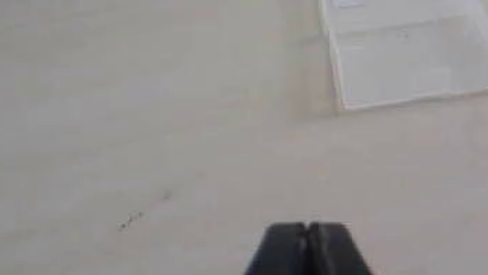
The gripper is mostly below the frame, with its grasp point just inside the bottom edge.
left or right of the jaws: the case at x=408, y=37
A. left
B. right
B

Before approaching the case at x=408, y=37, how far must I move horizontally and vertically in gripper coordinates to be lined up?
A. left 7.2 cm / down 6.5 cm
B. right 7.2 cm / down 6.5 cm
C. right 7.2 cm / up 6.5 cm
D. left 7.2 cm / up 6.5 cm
B

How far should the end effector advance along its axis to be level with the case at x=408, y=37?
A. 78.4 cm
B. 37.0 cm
B

